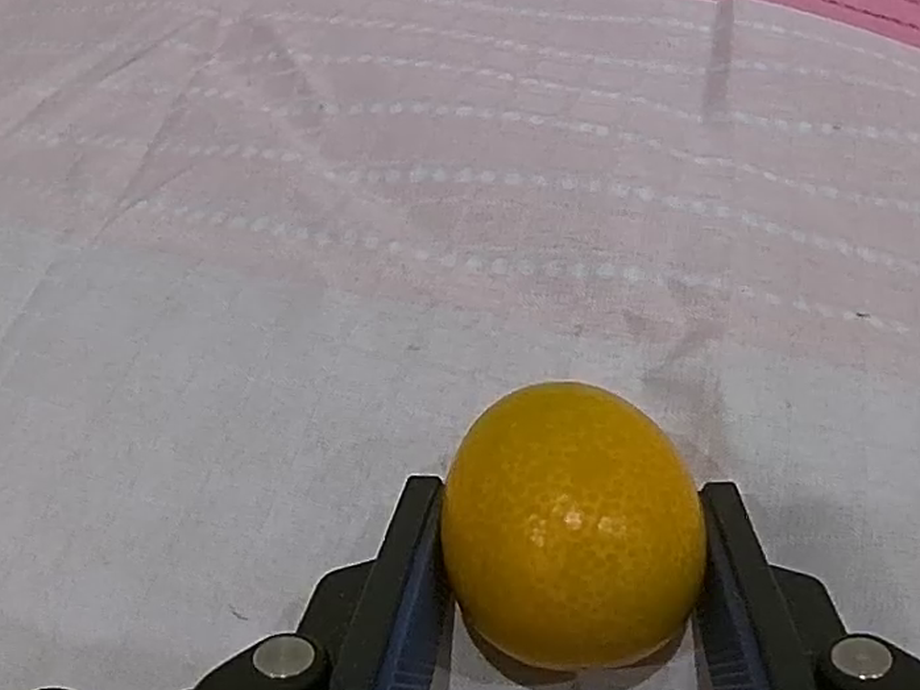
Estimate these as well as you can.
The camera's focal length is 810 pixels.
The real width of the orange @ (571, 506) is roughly 0.034 meters.
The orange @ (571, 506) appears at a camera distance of 0.097 meters.
